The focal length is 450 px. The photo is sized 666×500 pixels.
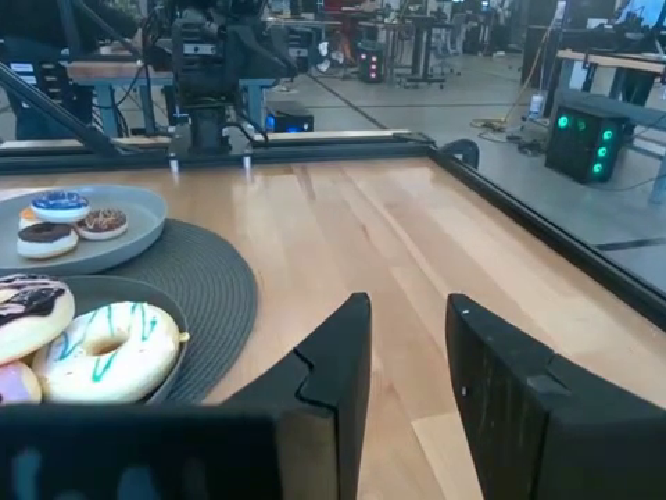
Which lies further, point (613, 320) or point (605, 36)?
point (605, 36)

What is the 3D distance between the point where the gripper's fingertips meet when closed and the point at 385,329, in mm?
251

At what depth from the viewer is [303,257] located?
0.46 meters

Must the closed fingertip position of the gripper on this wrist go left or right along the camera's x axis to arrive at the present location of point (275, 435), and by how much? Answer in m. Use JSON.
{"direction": "left", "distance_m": 0.022}

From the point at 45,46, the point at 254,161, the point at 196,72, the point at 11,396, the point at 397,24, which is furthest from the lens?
the point at 397,24

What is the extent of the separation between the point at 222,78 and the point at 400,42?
470.9cm

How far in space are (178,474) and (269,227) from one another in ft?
1.60

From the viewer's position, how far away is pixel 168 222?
1.709 ft

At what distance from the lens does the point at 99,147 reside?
68.2cm

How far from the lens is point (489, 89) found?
4.79 m

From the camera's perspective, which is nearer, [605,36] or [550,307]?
[550,307]

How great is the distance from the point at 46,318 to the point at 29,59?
2.27m

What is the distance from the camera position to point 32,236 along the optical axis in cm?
43.6

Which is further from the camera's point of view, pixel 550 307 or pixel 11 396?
pixel 550 307

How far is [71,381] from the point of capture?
259 mm

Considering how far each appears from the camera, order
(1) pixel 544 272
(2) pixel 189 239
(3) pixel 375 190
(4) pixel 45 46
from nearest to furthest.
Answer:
1. (1) pixel 544 272
2. (2) pixel 189 239
3. (3) pixel 375 190
4. (4) pixel 45 46

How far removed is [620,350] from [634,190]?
12.133 feet

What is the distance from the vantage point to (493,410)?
75mm

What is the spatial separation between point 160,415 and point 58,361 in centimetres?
28.1

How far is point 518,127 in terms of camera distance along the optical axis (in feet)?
13.88

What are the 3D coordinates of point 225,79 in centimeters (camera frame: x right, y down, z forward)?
(-12.4, -19.9, 53.1)

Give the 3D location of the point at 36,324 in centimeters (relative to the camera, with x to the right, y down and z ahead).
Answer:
(-16.4, 4.1, 25.7)

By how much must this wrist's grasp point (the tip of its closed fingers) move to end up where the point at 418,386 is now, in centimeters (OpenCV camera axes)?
(4.1, 7.4, 19.2)

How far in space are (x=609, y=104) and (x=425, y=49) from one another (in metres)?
2.07

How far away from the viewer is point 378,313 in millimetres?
373

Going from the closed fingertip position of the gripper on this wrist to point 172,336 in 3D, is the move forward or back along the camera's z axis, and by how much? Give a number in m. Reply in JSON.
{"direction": "forward", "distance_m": 0.183}

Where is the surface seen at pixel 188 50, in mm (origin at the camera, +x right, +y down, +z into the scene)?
(-159, -221, 505)
